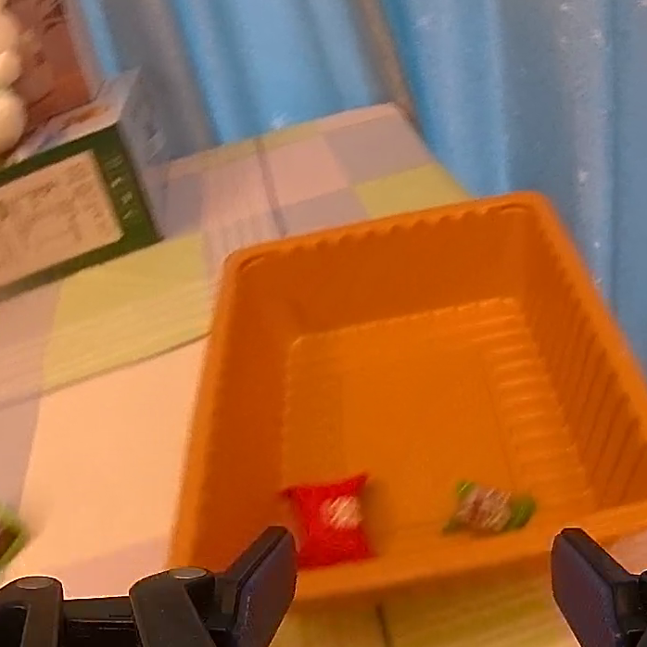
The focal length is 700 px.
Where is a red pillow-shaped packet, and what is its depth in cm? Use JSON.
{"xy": [330, 511], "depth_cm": 32.6}
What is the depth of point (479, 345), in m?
0.440
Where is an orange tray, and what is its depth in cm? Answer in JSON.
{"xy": [423, 351], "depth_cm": 44.4}
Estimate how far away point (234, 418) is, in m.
0.353
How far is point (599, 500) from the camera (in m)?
0.329
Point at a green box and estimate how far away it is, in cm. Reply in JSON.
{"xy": [67, 205], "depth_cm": 56.7}
